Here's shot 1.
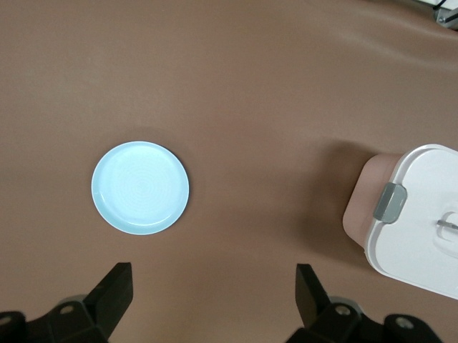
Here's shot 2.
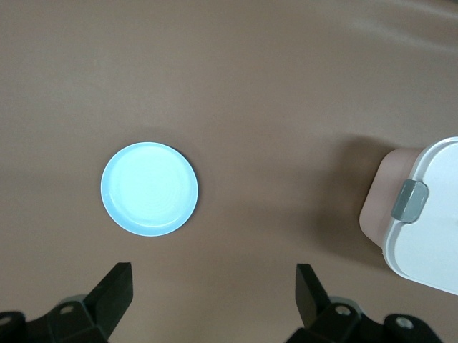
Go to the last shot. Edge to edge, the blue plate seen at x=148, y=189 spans 0.187m.
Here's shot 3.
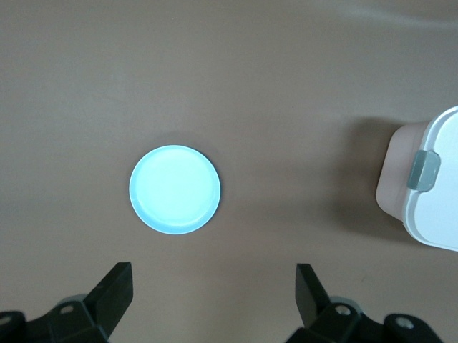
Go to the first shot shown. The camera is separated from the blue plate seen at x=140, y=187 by 0.553m.
